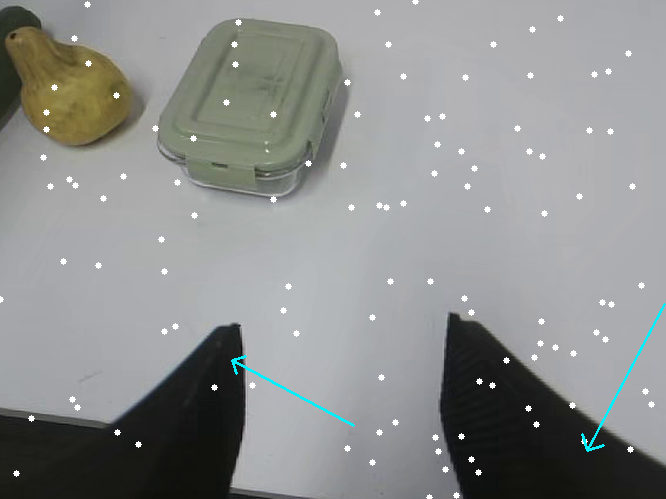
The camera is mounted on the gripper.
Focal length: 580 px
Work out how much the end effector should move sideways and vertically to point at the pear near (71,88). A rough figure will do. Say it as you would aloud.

Eighteen centimetres to the left; zero centimetres up

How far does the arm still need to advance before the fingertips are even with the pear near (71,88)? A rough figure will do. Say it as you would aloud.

Thirty-two centimetres

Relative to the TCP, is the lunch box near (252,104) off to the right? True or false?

False

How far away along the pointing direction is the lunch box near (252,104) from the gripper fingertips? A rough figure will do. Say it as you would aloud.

Twenty-nine centimetres

